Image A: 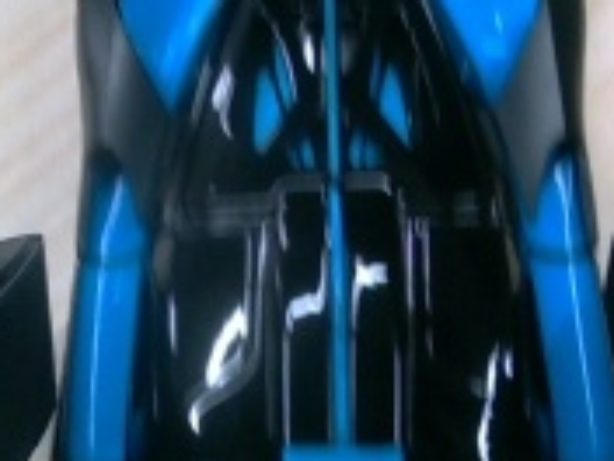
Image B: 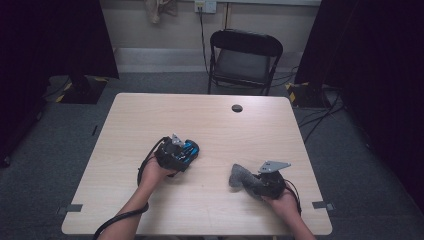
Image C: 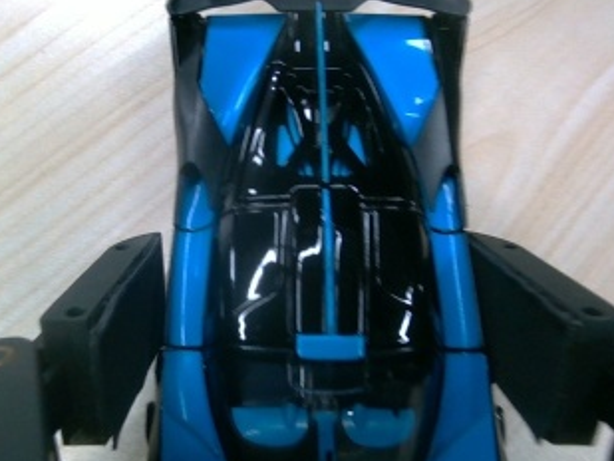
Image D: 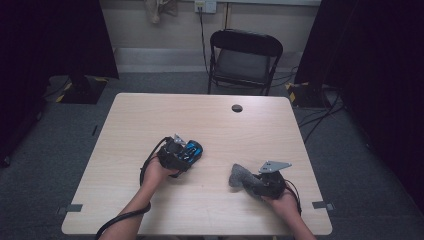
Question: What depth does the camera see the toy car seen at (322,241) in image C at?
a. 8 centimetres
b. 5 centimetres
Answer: a.

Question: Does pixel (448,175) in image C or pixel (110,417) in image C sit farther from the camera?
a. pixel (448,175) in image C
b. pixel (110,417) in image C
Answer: a.

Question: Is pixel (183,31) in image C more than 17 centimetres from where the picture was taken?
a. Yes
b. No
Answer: b.

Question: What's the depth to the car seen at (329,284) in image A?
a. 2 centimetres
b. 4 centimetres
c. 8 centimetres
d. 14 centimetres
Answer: c.

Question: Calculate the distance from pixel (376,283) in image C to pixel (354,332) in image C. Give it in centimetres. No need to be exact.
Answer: 1 centimetre.

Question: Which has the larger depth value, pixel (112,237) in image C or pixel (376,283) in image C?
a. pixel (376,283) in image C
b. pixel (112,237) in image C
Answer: b.

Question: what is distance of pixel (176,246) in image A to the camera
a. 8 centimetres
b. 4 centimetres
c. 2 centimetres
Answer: a.

